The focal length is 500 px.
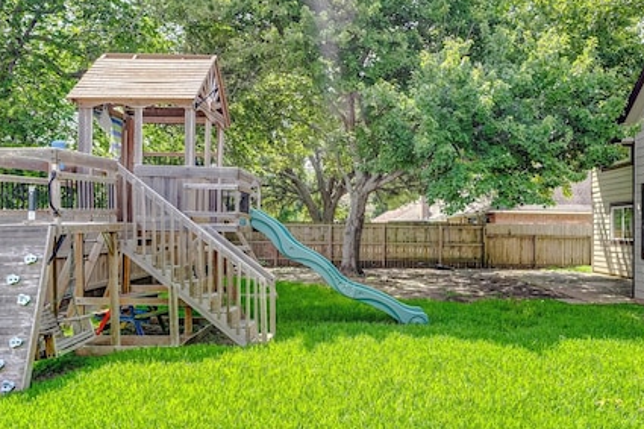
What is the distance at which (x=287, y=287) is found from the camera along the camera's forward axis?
10.6 m

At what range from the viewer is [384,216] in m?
32.2

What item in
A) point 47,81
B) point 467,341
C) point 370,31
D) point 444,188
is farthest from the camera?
point 47,81

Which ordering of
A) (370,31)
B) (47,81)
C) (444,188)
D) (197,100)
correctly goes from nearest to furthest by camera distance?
(197,100)
(444,188)
(370,31)
(47,81)

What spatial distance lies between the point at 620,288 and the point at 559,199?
37.8 feet

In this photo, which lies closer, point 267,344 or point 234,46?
point 267,344

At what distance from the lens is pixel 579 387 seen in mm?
4021

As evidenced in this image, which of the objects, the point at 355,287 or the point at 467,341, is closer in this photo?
the point at 467,341

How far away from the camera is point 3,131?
11.3 m

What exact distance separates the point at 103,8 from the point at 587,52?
10820 mm

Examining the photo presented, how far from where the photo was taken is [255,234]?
16.8 meters

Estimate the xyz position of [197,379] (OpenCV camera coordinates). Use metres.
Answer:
(-1.07, 1.44, 4.57)

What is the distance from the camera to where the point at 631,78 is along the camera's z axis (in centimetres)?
1126

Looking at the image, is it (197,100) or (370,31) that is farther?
(370,31)

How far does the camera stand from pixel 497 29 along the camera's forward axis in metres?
9.54

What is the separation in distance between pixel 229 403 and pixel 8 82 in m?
10.9

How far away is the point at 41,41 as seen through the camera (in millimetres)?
12539

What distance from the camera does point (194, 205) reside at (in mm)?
6791

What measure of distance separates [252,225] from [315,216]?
15324mm

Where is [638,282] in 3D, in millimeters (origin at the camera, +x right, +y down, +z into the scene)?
(6172, 1334, 9178)

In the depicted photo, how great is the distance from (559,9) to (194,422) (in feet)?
39.4

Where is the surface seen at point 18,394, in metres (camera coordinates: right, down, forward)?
(-2.41, 1.44, 4.35)

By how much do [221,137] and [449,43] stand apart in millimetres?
4288
